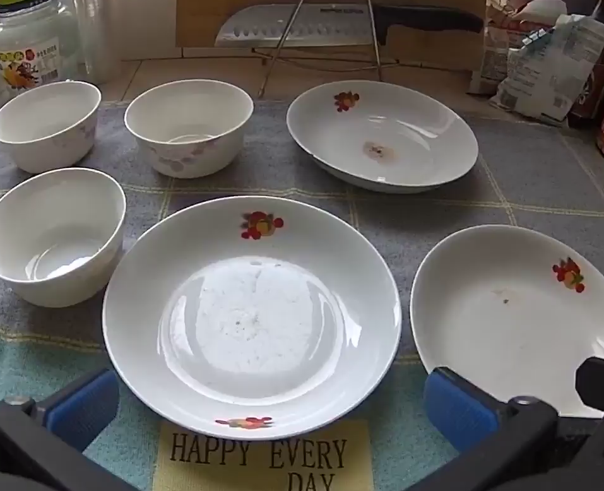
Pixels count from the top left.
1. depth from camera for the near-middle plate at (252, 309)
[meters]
0.287 m or so.
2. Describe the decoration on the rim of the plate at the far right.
It has a small red and yellow floral or fruit-like motif with a bit of green.
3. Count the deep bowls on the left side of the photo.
Three bowls
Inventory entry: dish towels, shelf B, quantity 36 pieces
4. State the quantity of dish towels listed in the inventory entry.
The entry lists 36 pieces.
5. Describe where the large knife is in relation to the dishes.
The large knife is behind the dishes, at the back of the scene.
